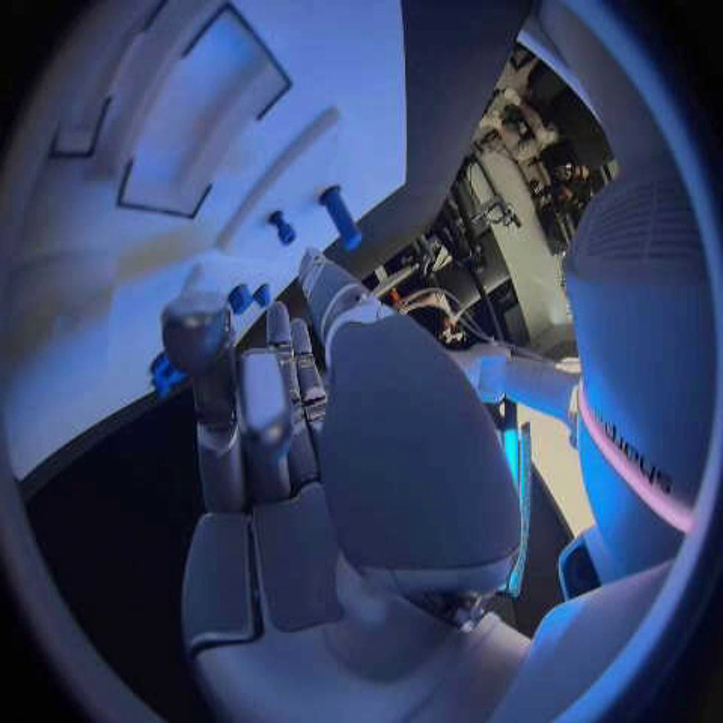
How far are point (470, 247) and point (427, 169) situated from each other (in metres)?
0.41

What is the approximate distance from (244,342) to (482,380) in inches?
22.38

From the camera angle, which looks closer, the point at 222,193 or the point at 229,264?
the point at 222,193

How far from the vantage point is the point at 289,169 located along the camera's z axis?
0.10 meters

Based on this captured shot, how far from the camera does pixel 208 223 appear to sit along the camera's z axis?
0.318ft

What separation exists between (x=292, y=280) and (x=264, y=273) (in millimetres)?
84

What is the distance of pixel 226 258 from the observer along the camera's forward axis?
134 mm

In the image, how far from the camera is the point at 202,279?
0.13 m

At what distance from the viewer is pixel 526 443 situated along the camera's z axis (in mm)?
437

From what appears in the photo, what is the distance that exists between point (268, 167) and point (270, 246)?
75 millimetres

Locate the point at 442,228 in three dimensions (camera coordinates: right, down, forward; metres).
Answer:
(0.267, -0.328, 0.546)

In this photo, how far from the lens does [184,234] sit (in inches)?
3.44

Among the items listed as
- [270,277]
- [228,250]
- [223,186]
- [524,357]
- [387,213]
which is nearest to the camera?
[223,186]

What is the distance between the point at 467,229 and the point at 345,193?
543 millimetres

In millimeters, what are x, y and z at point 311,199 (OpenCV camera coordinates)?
(-37, -106, 145)

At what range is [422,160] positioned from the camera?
190 mm

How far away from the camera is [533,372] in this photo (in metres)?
0.36

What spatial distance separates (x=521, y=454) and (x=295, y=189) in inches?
26.74

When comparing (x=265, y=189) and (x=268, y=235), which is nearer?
(x=265, y=189)

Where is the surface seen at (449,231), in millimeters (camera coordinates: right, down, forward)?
(279, -309, 522)

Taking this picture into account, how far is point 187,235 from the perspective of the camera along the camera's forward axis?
90 mm

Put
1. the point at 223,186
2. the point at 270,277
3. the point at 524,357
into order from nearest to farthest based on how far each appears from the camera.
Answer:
the point at 223,186
the point at 270,277
the point at 524,357

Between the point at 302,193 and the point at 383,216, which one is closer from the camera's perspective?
the point at 302,193
